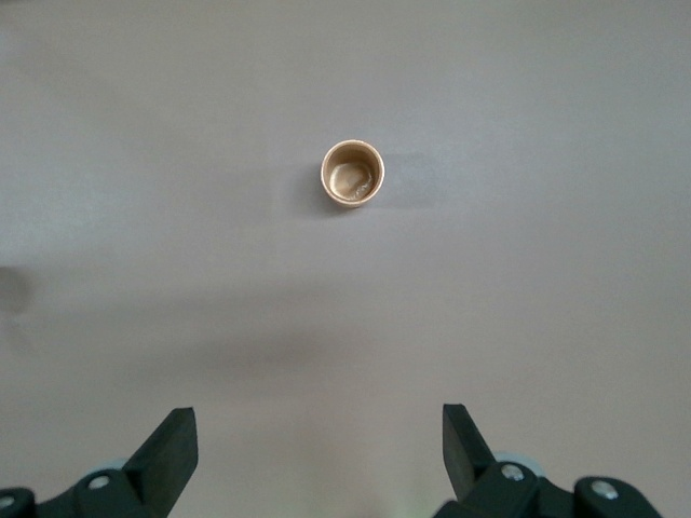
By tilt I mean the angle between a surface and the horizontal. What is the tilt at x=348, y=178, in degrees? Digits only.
7
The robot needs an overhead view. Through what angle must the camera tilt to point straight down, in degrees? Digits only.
5
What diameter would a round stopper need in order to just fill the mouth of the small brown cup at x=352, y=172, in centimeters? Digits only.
7.2
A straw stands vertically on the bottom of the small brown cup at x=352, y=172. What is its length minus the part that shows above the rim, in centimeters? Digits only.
11.1
